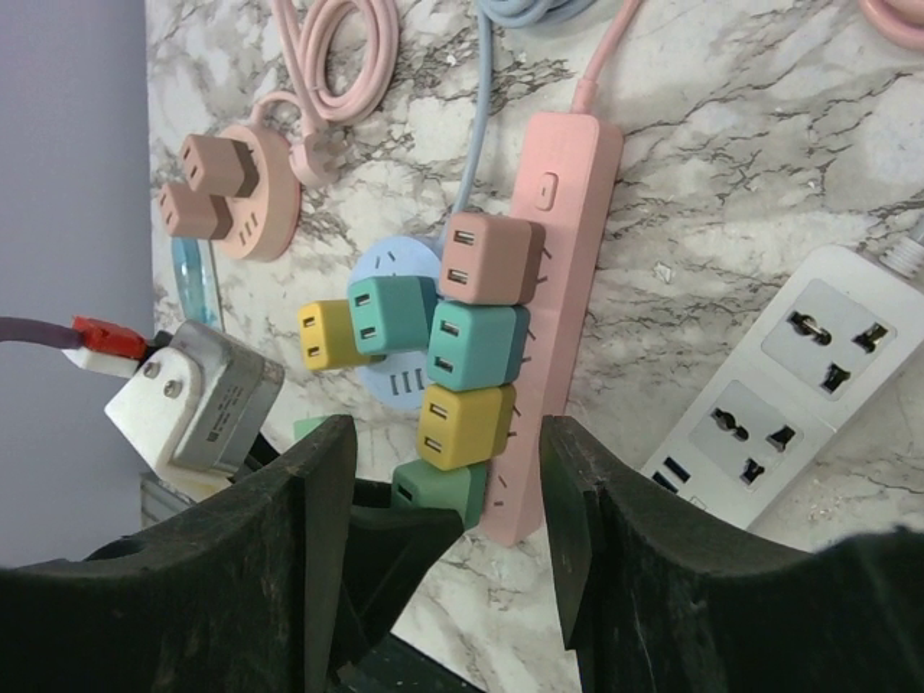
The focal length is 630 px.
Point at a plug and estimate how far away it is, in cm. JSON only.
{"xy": [493, 249], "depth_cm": 28.4}
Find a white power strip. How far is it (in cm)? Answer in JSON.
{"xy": [849, 321], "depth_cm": 22.4}
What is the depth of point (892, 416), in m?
0.243
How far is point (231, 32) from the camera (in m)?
0.547
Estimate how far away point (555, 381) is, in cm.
32.5
